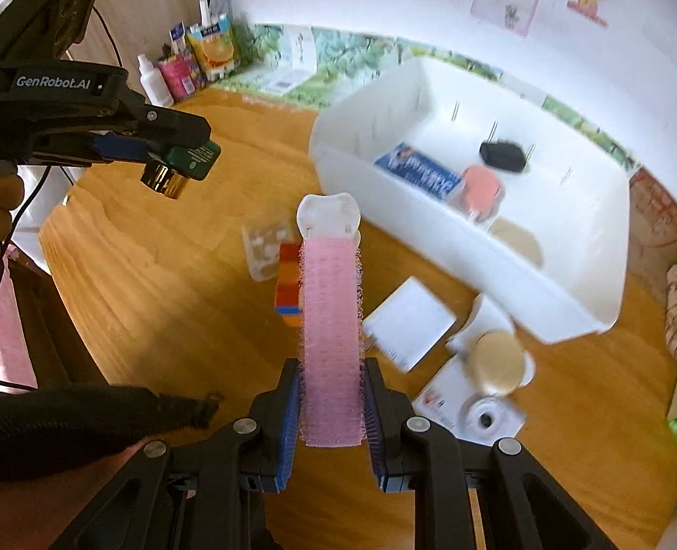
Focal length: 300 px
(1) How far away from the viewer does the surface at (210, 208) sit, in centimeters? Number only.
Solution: 31.9
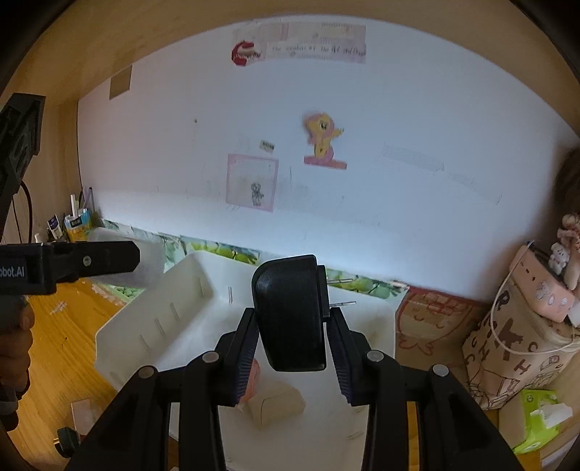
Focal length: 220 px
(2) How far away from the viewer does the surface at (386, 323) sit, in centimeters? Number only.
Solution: 24.7
